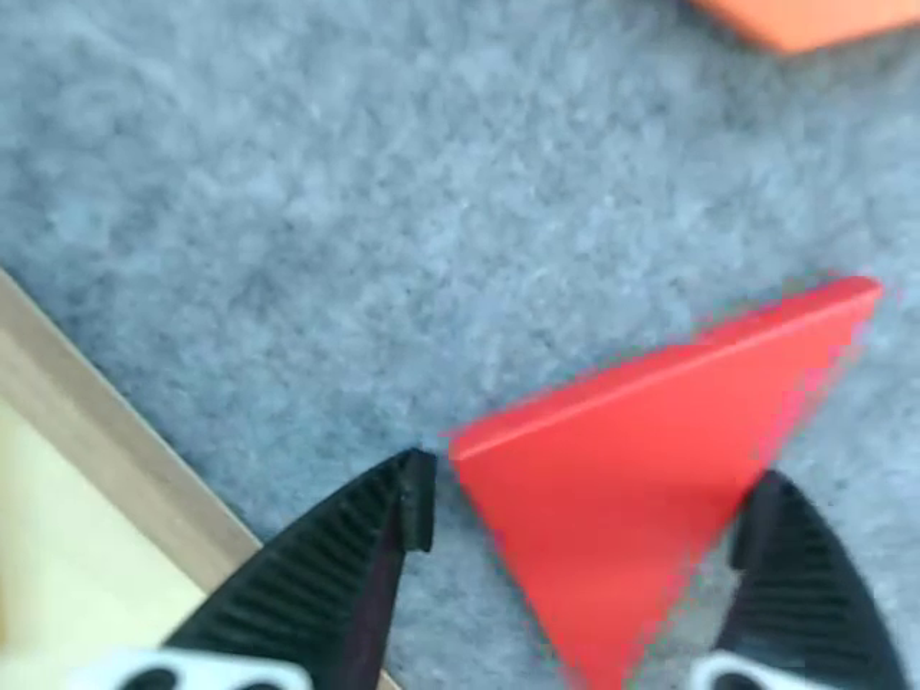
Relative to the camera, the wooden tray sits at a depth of 107 millimetres.
